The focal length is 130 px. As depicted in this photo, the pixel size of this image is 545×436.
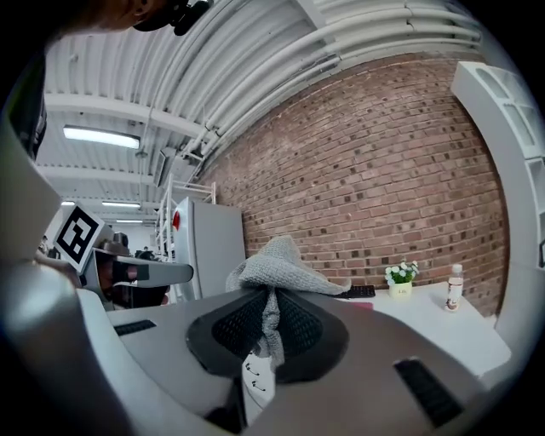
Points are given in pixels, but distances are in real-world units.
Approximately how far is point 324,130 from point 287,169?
16.95 inches

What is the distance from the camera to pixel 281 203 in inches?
41.69

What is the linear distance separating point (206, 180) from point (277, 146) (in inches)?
58.77

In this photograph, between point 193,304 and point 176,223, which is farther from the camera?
point 176,223

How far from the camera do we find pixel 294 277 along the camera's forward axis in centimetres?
10.0

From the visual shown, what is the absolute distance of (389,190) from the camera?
23.32 inches

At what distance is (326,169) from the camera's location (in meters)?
0.833

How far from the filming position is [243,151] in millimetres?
1399

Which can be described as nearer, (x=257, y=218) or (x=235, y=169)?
(x=257, y=218)

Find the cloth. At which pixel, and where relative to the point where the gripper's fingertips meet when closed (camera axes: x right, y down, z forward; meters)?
[277,266], offset (0.010, -0.016, -0.004)

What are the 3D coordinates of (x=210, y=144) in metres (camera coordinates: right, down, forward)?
(-0.841, -1.035, 1.460)

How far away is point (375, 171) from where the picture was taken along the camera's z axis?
640mm

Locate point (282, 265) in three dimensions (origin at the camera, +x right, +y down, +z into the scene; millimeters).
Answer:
(7, 37, 104)

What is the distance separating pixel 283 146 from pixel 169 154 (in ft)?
6.108

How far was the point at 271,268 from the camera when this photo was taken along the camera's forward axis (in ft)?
0.332

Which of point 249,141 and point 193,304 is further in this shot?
point 249,141

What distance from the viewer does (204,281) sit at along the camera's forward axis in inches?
33.30

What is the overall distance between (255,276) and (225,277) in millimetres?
1065
